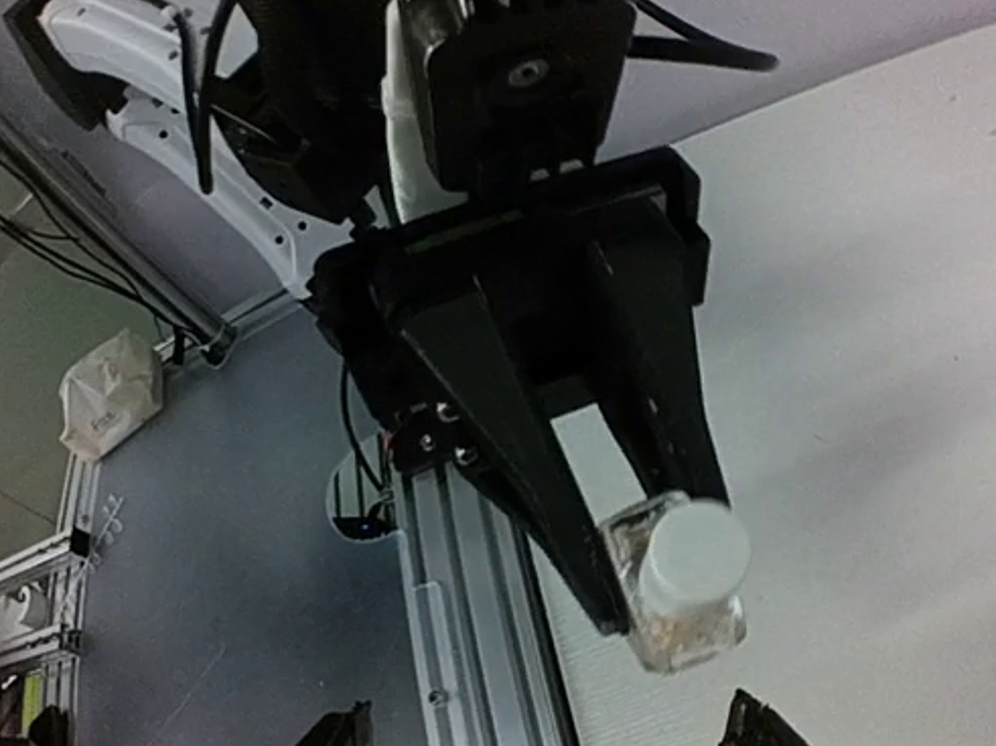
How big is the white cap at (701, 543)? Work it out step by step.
Physical span: about 2.2 cm
Edge pixels: (677, 617), (716, 502)
Apparent span = sqrt((716 - 677)^2 + (617 - 502)^2) = 121 px
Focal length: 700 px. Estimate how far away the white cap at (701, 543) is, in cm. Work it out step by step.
Distance from the camera = focal length * physical span / apparent span = 700 * 2.2 / 121 = 12.7 cm
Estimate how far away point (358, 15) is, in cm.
16.9
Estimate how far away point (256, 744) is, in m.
0.460
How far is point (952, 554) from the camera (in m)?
0.369
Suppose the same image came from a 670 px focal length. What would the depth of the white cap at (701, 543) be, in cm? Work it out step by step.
Distance from the camera = focal length * physical span / apparent span = 670 * 2.2 / 121 = 12.2 cm
